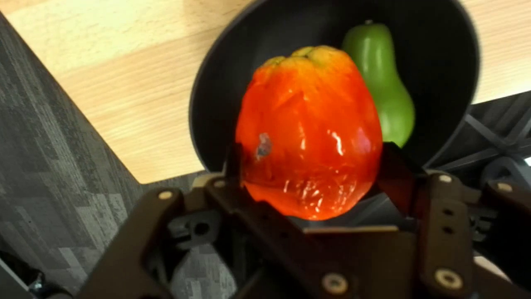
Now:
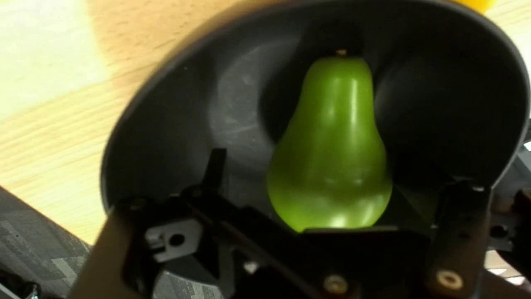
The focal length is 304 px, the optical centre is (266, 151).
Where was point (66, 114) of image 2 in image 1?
[150, 62]
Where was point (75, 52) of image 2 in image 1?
[167, 14]
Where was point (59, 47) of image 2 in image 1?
[157, 9]
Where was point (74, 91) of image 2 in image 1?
[160, 44]
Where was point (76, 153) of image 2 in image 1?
[150, 95]
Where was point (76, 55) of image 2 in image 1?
[167, 16]
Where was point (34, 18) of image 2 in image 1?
out of view
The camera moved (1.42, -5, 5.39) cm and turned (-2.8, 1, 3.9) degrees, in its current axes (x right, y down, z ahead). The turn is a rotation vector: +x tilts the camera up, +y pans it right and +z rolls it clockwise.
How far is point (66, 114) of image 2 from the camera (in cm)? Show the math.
In image 1: (150, 62)
Lens distortion: small
With the camera's turn undone = (150, 62) rotated by (2.8, -1, -3.9) degrees = (136, 53)
Shift in x = 136 − 66 = 70 px
Pixels from centre = 136 − 266 = -130 px
Depth = (focal length × move right − pixels from centre × move ahead) / shift = (304 × 1.42 − (-130) × 5.39) / 70 = (431.68 − (-700.7)) / 70 = 1132.38 / 70 = 16.2 cm
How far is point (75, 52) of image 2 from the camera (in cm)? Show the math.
In image 1: (167, 14)
Lens distortion: small
With the camera's turn undone = (167, 14) rotated by (2.8, -1, -3.9) degrees = (149, 2)
Shift in x = 149 − 75 = 74 px
Pixels from centre = 149 − 266 = -117 px
Depth = (focal length × move right − pixels from centre × move ahead) / shift = (304 × 1.42 − (-117) × 5.39) / 74 = (431.68 − (-630.63)) / 74 = 1062.31 / 74 = 14.4 cm
